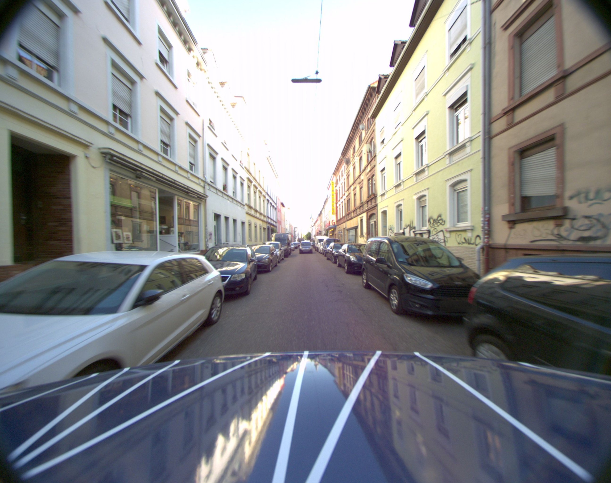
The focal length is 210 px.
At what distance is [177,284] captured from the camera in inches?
125

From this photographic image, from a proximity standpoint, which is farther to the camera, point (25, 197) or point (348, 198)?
point (348, 198)

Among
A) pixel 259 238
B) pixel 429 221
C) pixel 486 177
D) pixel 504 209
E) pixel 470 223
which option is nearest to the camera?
pixel 504 209

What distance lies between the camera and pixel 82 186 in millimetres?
5586

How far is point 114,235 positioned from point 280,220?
41.6 metres

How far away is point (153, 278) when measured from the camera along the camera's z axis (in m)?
2.80

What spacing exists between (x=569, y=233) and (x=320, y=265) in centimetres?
1121

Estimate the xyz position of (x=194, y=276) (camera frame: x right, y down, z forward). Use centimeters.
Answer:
(-196, 57, 375)

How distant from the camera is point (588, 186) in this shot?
15.1 ft

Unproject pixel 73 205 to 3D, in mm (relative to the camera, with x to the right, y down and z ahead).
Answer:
(-5863, -968, 5388)

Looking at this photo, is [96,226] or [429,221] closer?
[96,226]

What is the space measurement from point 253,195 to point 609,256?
24.0m

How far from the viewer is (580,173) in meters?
4.73

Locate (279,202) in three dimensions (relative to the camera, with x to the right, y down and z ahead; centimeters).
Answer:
(-627, -943, 4935)

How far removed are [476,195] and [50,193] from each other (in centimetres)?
1258

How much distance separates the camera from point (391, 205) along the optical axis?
15185 mm

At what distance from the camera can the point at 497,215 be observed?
22.3 feet

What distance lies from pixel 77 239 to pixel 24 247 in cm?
117

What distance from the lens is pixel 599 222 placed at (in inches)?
174

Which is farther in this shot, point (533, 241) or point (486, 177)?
point (486, 177)

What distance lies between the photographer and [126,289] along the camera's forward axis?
95.1 inches

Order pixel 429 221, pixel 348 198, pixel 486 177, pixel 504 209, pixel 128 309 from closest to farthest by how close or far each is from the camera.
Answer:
pixel 128 309 < pixel 504 209 < pixel 486 177 < pixel 429 221 < pixel 348 198

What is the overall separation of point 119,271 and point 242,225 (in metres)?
18.4
